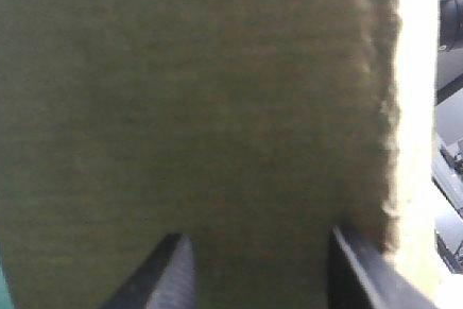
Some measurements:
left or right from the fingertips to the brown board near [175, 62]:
left
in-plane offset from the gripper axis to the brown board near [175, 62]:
1.8 cm to the left, 4.6 cm up
